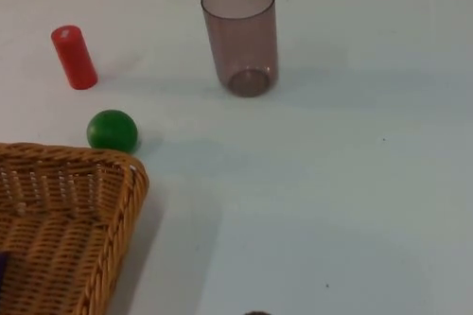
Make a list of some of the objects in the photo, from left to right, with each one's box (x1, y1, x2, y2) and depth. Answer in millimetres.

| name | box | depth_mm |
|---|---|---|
| red cylinder | [51, 26, 97, 90] | 579 |
| green ball | [87, 110, 138, 153] | 525 |

